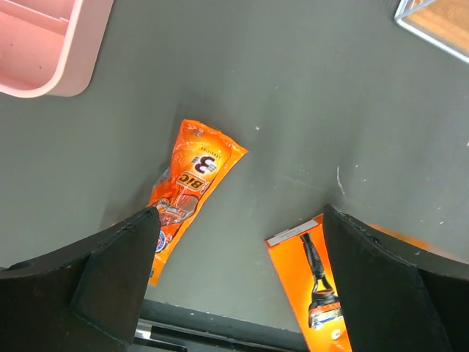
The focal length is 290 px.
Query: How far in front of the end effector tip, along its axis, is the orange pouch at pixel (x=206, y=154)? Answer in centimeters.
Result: That'd be 12.1 cm.
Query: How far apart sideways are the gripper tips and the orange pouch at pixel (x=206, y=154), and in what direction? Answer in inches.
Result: 1.3 in to the left or so.
